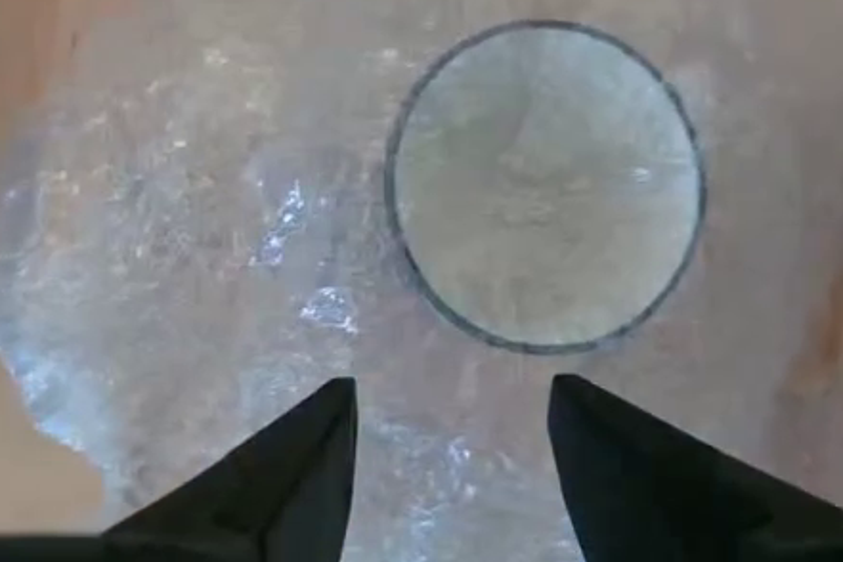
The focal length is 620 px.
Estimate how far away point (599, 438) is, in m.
0.085
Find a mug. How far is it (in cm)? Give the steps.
Location: (545, 186)
Edge pixels: (472, 38), (620, 334)
Apparent span = sqrt((620 - 472)**2 + (334 - 38)**2) = 331 px
Real span ~ 14.4 cm
Depth = focal length * real span / apparent span = 620 * 14.4 / 331 = 27.0 cm
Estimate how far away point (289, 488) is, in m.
0.065
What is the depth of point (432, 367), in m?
0.260
